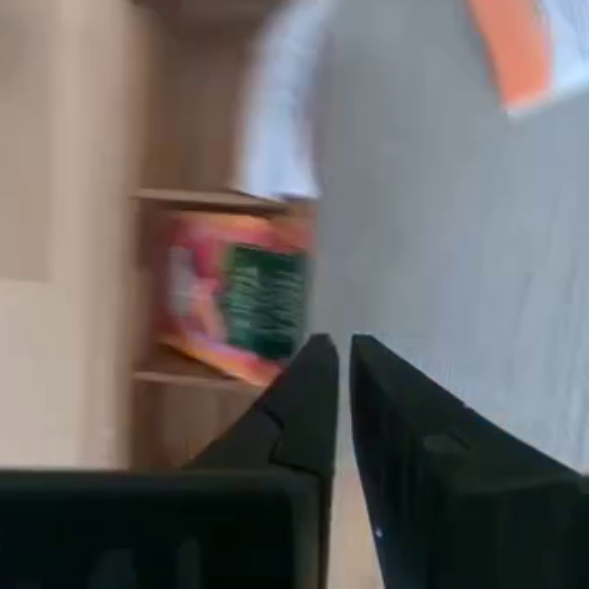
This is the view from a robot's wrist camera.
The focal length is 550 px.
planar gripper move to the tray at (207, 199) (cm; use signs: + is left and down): (4.4, -0.9)
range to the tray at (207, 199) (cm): 22.6
